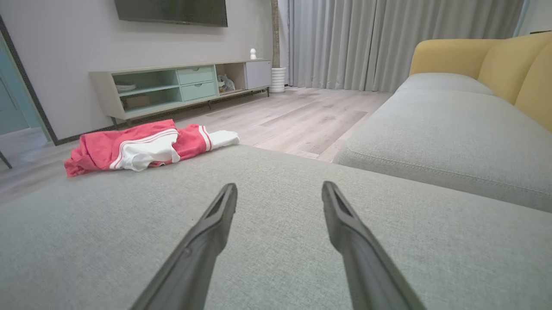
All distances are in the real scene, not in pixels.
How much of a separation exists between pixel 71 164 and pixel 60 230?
19.4cm

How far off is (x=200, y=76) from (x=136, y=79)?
561 millimetres

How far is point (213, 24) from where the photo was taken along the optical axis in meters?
2.327

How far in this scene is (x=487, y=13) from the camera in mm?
2237

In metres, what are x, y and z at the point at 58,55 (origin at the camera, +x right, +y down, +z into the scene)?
(-1.615, -0.867, 1.474)

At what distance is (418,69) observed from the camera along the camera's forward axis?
2.211m

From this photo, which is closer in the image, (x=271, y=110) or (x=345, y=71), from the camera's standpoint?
(x=271, y=110)

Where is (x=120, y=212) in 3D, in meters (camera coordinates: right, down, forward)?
(-0.211, 0.054, 0.282)

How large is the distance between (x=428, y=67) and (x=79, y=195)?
284.8cm

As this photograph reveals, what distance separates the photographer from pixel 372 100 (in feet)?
8.524

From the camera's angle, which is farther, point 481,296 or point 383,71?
point 383,71

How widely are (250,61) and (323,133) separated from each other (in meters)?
1.566

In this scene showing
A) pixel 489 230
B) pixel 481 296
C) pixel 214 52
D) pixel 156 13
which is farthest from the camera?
pixel 214 52

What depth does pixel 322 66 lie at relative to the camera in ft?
11.440

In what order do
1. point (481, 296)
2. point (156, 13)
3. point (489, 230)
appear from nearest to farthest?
point (481, 296)
point (489, 230)
point (156, 13)

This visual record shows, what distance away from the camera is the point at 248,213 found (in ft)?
0.851

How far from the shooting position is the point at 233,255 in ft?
0.679

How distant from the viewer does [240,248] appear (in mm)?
215

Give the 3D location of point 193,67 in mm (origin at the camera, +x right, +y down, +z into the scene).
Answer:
(-789, -1004, 2010)

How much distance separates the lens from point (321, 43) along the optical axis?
3.359m

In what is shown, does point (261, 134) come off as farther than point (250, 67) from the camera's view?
No

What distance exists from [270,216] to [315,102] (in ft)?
8.543

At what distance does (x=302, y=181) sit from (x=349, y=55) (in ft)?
11.665
